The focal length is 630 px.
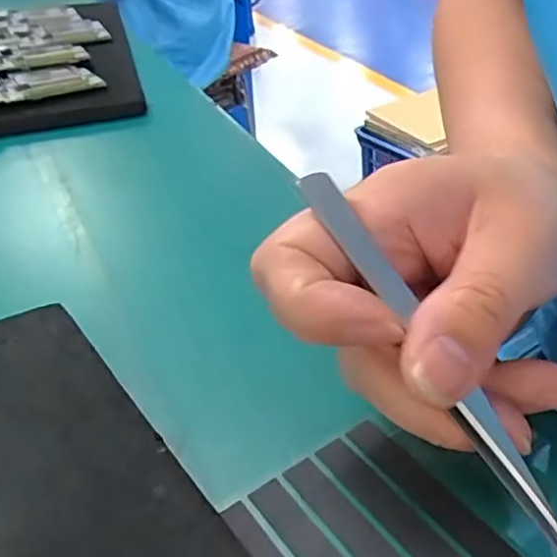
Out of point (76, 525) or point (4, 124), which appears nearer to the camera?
point (76, 525)

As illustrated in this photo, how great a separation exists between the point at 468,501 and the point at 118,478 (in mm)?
99

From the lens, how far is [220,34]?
1192mm

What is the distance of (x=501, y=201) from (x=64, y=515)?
0.15 meters

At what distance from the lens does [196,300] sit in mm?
416

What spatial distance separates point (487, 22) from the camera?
11.52 inches

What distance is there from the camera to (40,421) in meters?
0.20

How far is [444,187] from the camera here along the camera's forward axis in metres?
0.17

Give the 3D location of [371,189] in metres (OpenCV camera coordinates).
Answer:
(0.026, -0.025, 0.175)

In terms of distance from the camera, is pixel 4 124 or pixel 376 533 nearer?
pixel 376 533

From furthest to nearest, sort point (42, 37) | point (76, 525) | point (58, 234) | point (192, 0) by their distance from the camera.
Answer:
point (192, 0), point (42, 37), point (58, 234), point (76, 525)

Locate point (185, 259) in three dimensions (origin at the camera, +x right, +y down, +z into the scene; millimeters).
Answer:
(-59, -12, 416)

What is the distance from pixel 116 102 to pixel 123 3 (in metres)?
0.72

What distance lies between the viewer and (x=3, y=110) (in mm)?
413

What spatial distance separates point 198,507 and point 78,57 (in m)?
0.42

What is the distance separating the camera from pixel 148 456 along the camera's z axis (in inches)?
7.33

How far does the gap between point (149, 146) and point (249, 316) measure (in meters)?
0.13

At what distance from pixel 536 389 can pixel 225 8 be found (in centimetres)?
115.3

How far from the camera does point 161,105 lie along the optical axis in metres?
0.44

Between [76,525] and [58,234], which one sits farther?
[58,234]

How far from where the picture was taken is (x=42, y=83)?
44.3 centimetres

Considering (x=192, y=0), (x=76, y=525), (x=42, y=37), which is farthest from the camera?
(x=192, y=0)

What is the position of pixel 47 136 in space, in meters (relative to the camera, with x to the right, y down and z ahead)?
(-0.143, -0.089, 0.414)
